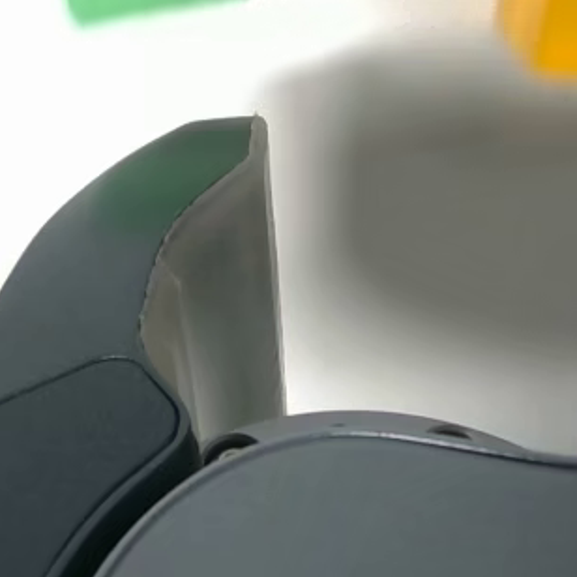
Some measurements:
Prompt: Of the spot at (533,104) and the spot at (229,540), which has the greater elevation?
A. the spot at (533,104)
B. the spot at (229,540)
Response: B

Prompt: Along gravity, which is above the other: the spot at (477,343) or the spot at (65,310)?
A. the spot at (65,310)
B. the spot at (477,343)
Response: A

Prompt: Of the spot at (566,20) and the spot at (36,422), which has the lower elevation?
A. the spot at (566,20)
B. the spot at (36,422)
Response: A

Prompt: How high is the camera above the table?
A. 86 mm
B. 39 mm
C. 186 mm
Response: C

